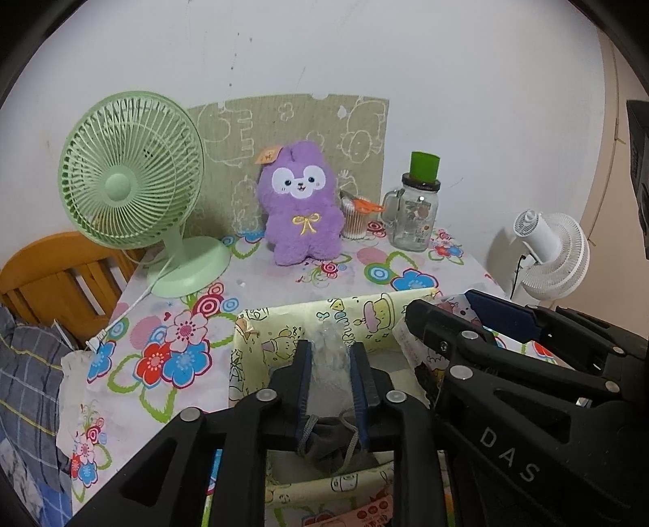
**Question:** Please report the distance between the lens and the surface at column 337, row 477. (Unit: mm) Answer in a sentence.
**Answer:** The surface at column 337, row 477 has a depth from the camera of 115 mm.

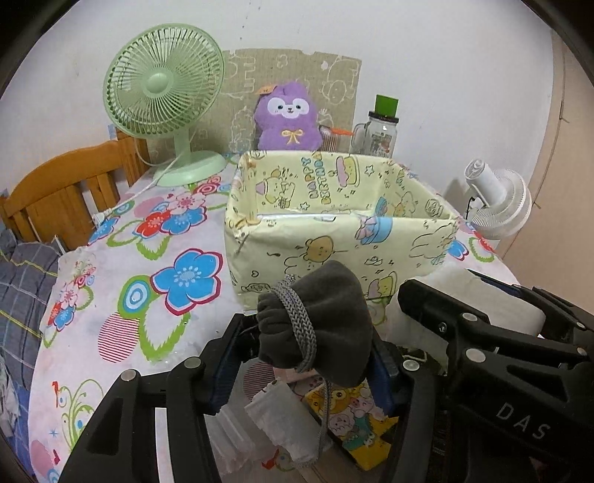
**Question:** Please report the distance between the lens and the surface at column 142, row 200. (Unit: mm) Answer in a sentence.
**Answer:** The surface at column 142, row 200 has a depth from the camera of 363 mm.

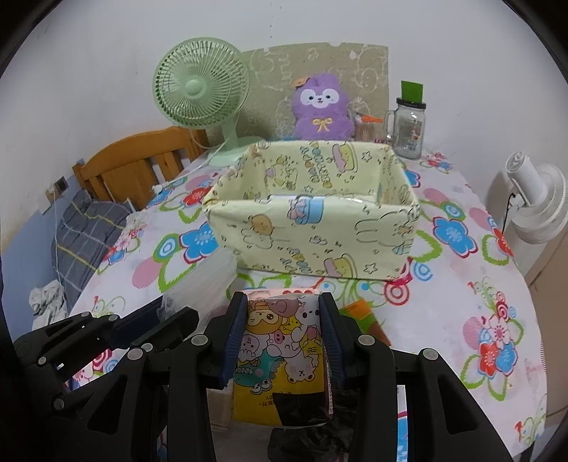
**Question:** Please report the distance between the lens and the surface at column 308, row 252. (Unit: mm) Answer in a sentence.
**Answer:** The surface at column 308, row 252 has a depth from the camera of 204 mm.

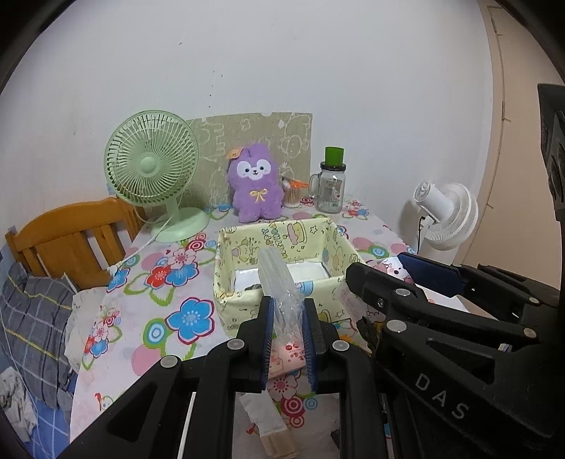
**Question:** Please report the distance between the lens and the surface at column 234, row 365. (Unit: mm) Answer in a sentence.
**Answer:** The surface at column 234, row 365 has a depth from the camera of 69 mm.

